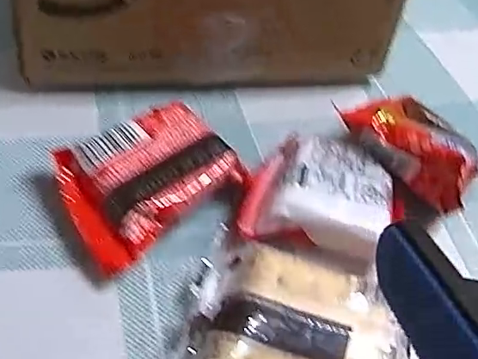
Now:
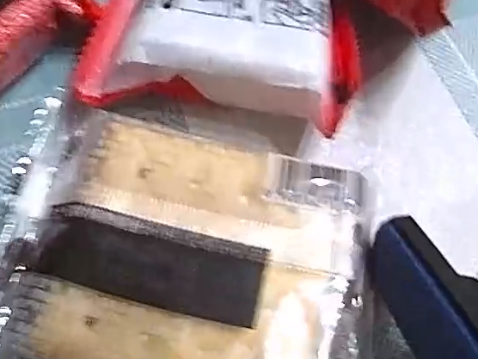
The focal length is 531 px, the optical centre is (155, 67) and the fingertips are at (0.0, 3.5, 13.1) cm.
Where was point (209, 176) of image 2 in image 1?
[317, 285]
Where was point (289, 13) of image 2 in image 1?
[369, 195]
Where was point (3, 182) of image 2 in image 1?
[184, 278]
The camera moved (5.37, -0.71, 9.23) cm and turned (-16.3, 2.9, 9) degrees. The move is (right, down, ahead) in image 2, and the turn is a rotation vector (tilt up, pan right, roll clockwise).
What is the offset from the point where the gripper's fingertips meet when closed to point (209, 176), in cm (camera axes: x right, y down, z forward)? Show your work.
In image 1: (317, 285)
Lens distortion: too large to triangulate
Depth ≈ 12.3 cm
Right of the camera = (x − centre x) × depth ÷ focal length = (209 − 155) × 12.3 ÷ 531 = 1.3 cm
Down from the camera = (y − centre y) × depth ÷ focal length = (176 − 67) × 12.3 ÷ 531 = 2.5 cm
From the fingertips = (right, down, depth) − fingertips = (1.3, 2.5, 12.3) − (0.0, 3.5, 13.1) = (1.3, -1.0, -0.8) cm
If I closed now, would that point be between the fingertips? maybe
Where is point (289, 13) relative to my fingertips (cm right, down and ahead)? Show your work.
In image 1: (369, 195)
Lens distortion: too large to triangulate
Depth ≈ 14.3 cm
Right of the camera = (x − centre x) × depth ÷ focal length = (289 − 155) × 14.3 ÷ 531 = 3.6 cm
Down from the camera = (y − centre y) × depth ÷ focal length = (13 − 67) × 14.3 ÷ 531 = -1.5 cm
From the fingertips = (right, down, depth) − fingertips = (3.6, -1.5, 14.3) − (0.0, 3.5, 13.1) = (3.6, -5.0, 1.2) cm
If I closed now, would that point be between the fingertips? no
